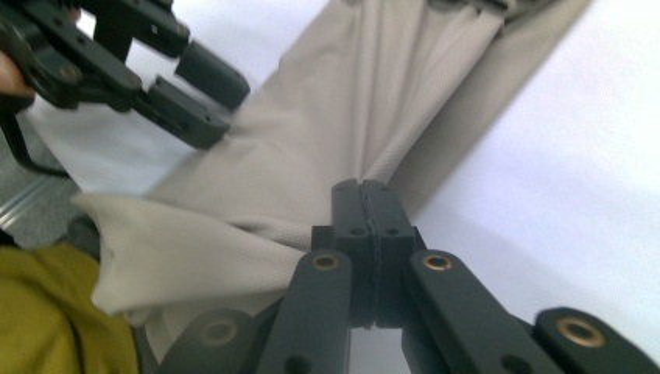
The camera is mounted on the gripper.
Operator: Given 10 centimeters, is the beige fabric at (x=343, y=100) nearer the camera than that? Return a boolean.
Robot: False
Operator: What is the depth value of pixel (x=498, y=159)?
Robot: 16.0 centimeters
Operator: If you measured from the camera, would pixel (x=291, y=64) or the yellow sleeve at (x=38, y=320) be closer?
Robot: Pixel (x=291, y=64)
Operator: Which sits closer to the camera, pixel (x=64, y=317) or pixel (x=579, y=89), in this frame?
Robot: Pixel (x=579, y=89)
